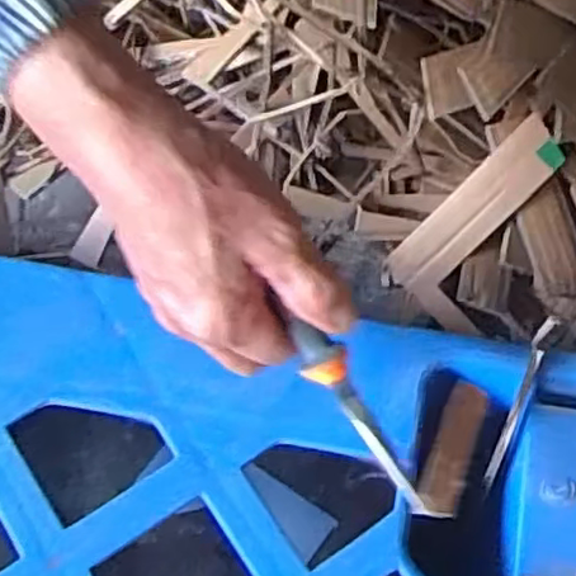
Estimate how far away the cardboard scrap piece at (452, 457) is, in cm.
36.3
